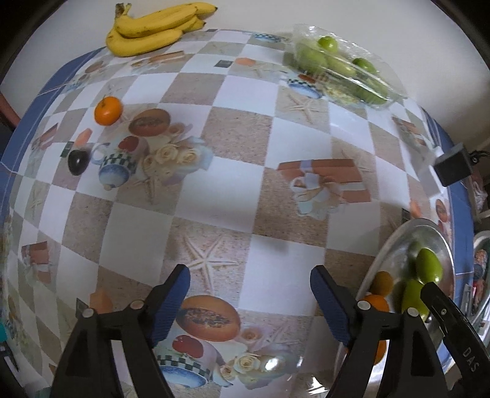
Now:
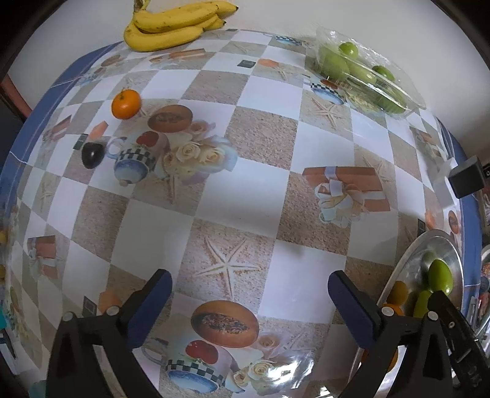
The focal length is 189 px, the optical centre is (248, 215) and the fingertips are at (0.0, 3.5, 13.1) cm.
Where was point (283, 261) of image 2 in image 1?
[261, 255]
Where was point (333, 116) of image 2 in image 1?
[310, 110]
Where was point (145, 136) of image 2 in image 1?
[126, 141]
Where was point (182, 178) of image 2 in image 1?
[162, 180]
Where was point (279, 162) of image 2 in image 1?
[253, 159]
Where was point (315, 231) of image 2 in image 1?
[292, 224]
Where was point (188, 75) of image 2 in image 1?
[166, 78]
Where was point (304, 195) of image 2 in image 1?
[279, 189]
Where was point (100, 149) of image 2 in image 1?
[85, 156]
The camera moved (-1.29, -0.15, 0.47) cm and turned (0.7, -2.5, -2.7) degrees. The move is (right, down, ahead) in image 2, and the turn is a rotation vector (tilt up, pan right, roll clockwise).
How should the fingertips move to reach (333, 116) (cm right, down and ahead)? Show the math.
In image 1: (310, 110)
Lens distortion: too large to triangulate
Depth ≈ 18.1 cm
Right of the camera ≈ 9.9 cm
Down from the camera ≈ -11.5 cm
Offset = (right, down, depth) − fingertips = (9.9, -11.5, 18.1) − (0.0, 3.5, 13.1) = (9.9, -15.0, 5.0) cm
Is that point where the fingertips would close? no
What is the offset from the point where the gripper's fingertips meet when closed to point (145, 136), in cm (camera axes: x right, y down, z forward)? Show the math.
In image 1: (126, 141)
Lens distortion: too large to triangulate
Depth ≈ 16.1 cm
Right of the camera ≈ -10.7 cm
Down from the camera ≈ -8.2 cm
Offset = (right, down, depth) − fingertips = (-10.7, -8.2, 16.1) − (0.0, 3.5, 13.1) = (-10.7, -11.7, 3.0) cm
Is that point where the fingertips would close? no
